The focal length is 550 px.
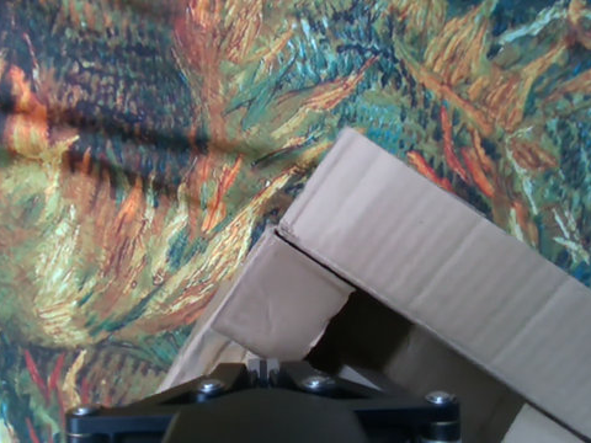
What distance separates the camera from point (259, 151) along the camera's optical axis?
38.4cm

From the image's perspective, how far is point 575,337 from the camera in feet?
0.815

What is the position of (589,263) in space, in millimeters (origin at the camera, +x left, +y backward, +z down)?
(-209, -407, 30)

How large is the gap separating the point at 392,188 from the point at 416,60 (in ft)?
0.611

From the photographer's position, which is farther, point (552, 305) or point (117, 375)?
point (117, 375)

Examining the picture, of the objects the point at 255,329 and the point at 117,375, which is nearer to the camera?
the point at 255,329

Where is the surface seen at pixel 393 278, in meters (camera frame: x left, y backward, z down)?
(-0.043, -0.249, 0.025)

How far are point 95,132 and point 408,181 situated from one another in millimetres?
227

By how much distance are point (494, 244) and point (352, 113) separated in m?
0.178

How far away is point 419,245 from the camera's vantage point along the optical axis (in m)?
0.246

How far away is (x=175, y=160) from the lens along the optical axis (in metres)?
0.375

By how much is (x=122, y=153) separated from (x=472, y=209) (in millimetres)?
234

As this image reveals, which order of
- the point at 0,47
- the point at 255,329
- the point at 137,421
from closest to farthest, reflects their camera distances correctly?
the point at 137,421 → the point at 255,329 → the point at 0,47

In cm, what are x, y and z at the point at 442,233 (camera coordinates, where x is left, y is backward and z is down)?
(-6.4, -24.4, 0.5)

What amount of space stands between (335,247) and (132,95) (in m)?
0.210

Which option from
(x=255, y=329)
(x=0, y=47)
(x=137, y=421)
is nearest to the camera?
(x=137, y=421)

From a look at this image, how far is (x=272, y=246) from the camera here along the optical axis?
0.248 metres

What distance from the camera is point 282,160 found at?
38.5 centimetres

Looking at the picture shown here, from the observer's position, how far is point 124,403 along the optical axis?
0.384 meters

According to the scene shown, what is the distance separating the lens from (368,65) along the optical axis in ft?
1.288

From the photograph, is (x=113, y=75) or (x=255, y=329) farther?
(x=113, y=75)

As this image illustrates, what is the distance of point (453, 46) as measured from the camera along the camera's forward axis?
0.397m

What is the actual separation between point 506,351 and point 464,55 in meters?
0.228
